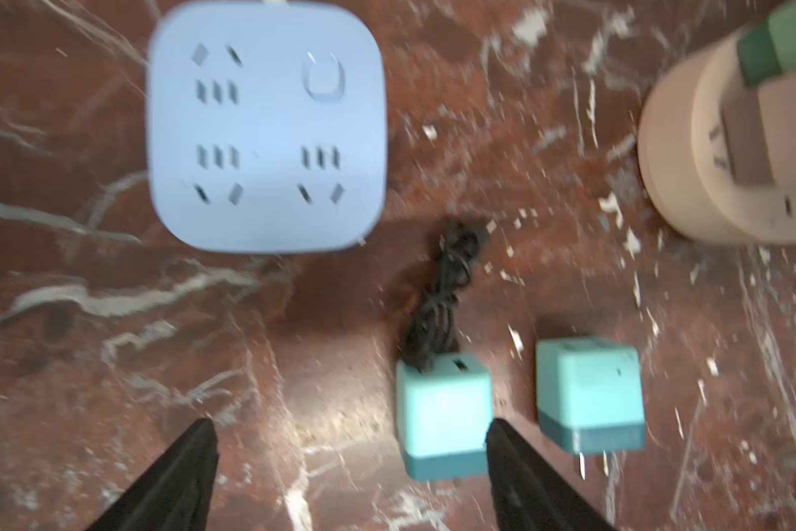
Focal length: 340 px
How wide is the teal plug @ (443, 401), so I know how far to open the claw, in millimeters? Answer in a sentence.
A grasp on the teal plug @ (443, 401) requires a jaw opening of about 43 millimeters.
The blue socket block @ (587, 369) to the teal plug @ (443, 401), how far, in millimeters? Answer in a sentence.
Measured point to point, the blue socket block @ (587, 369) and the teal plug @ (443, 401) are 71 millimeters apart.
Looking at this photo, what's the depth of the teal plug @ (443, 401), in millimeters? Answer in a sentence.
The teal plug @ (443, 401) has a depth from the camera of 148 millimeters.
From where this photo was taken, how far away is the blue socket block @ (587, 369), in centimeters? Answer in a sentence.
The z-distance from the camera to the blue socket block @ (587, 369) is 15.7 centimeters.
